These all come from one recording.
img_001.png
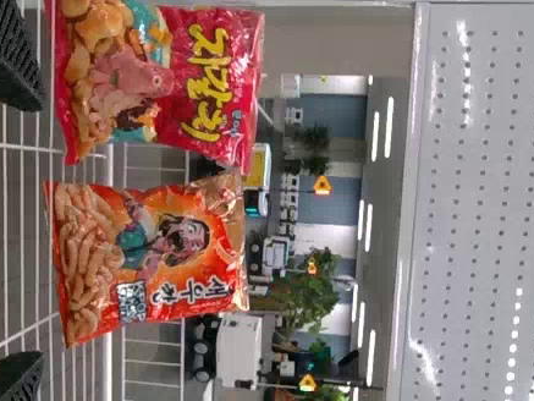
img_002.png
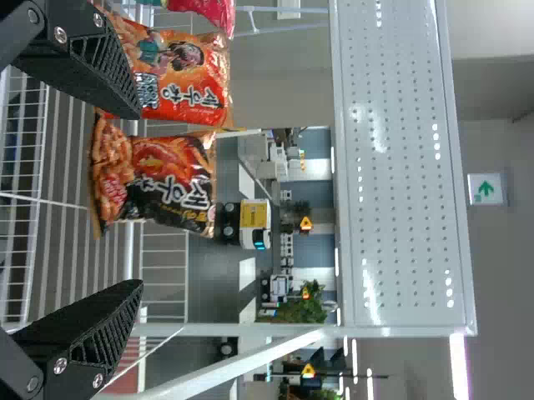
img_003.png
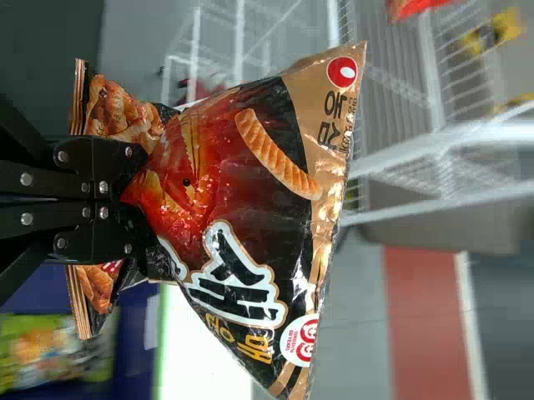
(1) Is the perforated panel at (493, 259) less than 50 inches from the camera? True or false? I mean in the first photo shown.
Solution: True
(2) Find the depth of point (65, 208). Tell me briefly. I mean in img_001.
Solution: Approximately 17.7 inches.
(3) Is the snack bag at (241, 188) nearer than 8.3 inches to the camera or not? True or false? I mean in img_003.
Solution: True
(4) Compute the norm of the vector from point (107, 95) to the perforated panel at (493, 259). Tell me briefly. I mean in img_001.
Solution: I'd say 17.2 inches.
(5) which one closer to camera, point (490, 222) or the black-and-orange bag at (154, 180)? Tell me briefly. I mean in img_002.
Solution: The black-and-orange bag at (154, 180).
